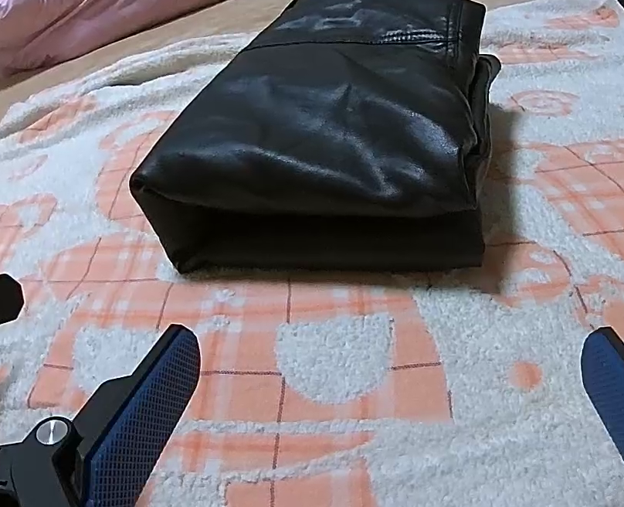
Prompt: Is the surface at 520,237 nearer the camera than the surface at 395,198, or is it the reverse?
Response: Between the surface at 520,237 and the surface at 395,198, the lens is nearest to the surface at 395,198.

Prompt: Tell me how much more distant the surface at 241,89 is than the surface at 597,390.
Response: The front-to-back separation from the surface at 597,390 back to the surface at 241,89 is 20.1 centimetres.

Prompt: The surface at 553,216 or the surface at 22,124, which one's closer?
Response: Comparing the surface at 22,124 and the surface at 553,216, the smaller distance from the camera belongs to the surface at 553,216.

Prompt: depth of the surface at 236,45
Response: The estimated depth of the surface at 236,45 from the camera is 65.0 centimetres.

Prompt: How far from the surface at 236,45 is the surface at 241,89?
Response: The actual distance between the surface at 241,89 and the surface at 236,45 is close to 41.3 centimetres.

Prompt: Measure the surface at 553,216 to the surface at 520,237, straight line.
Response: The distance of the surface at 553,216 from the surface at 520,237 is about 3.1 centimetres.

